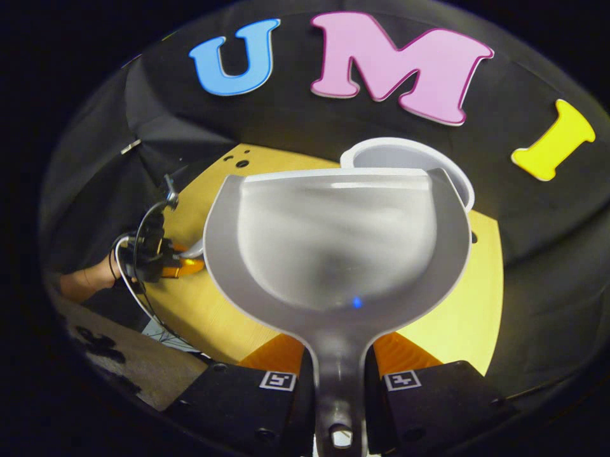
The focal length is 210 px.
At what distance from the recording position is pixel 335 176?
0.17 meters

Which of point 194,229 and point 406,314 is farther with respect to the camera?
point 194,229

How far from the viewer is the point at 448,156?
1.283 ft

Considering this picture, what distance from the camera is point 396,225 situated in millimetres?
156

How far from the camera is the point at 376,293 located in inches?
5.59

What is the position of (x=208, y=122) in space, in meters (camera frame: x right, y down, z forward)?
(-0.405, -0.476, 0.645)

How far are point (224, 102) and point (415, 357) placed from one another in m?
0.78

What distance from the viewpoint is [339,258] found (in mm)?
158

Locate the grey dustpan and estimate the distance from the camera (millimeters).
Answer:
[335, 241], 163 millimeters

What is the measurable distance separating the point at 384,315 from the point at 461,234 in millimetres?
87

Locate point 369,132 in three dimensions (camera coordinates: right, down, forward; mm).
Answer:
(155, -282, 449)

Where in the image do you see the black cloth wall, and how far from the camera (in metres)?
(501, 209), 0.409 metres

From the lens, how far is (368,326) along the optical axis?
4.36 inches

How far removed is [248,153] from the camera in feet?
2.47

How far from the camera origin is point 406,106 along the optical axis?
0.32m

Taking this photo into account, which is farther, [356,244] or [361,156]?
[361,156]

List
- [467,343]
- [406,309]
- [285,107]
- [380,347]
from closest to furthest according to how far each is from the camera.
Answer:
[380,347], [406,309], [467,343], [285,107]

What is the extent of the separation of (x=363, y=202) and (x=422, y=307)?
4.17 inches

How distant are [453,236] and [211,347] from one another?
477 mm
